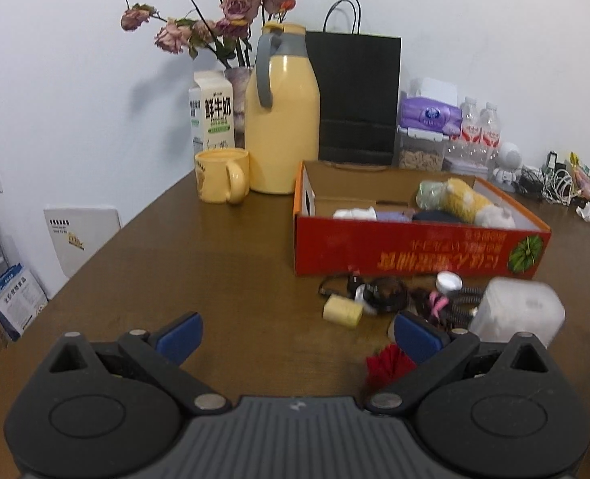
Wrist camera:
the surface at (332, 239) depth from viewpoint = 0.292 metres
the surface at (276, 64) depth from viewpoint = 0.441 metres
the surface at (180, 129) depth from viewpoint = 0.740 metres
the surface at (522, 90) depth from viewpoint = 0.586 metres
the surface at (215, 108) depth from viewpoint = 0.547 metres
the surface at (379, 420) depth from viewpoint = 0.053 metres
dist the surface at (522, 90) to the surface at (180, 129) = 0.967 metres
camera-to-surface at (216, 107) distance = 0.548 metres
